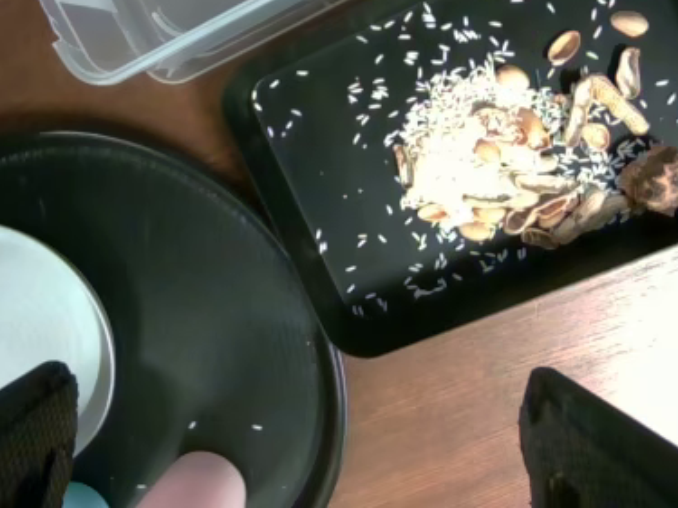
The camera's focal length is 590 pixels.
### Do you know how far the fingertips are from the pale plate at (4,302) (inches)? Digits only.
14.9

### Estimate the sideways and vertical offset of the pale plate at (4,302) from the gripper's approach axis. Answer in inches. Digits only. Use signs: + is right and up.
(-8.1, -7.0)

